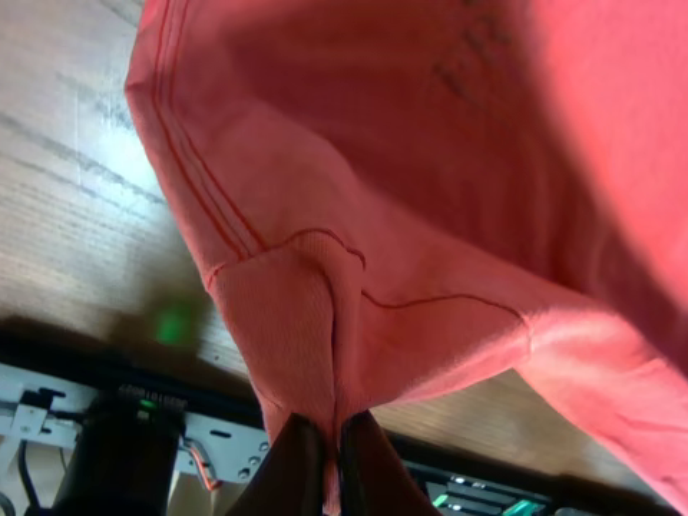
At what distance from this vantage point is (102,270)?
0.268 meters

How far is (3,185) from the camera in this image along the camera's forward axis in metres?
0.232

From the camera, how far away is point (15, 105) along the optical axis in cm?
21.1

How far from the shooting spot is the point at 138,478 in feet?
0.948

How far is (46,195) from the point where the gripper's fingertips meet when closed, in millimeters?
219

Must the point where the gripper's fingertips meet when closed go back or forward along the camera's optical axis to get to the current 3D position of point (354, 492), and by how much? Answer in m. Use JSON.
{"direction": "back", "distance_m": 0.034}

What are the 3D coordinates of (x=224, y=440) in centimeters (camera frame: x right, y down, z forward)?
(-8.6, 13.2, 33.2)

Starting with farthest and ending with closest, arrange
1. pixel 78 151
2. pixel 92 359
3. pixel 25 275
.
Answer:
pixel 92 359, pixel 25 275, pixel 78 151

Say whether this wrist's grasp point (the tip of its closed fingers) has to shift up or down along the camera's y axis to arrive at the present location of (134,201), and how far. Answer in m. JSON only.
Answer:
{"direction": "up", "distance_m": 0.064}

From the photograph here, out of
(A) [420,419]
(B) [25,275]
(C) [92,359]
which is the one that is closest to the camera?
(B) [25,275]

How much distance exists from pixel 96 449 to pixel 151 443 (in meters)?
0.032

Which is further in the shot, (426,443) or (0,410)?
(426,443)

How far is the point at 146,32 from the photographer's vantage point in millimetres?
196

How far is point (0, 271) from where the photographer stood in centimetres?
26.0

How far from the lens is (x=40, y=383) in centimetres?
27.9

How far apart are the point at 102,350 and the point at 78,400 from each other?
0.034 meters

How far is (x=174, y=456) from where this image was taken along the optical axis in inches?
12.09

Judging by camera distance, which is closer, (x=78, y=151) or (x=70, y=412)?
(x=78, y=151)

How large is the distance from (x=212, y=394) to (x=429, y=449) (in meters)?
0.201

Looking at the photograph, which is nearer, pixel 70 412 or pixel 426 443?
pixel 70 412

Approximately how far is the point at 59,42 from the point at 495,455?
0.451 metres

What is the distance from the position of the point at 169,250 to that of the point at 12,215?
3.24 inches

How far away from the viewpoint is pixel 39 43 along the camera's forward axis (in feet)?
0.650

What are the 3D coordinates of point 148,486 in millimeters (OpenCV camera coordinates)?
(-126, 147, 293)

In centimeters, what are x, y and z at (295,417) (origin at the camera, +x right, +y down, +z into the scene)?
(-0.8, 2.8, 8.2)

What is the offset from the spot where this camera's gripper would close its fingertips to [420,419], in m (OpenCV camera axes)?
(0.067, 0.101, 0.295)

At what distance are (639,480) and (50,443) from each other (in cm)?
55.8
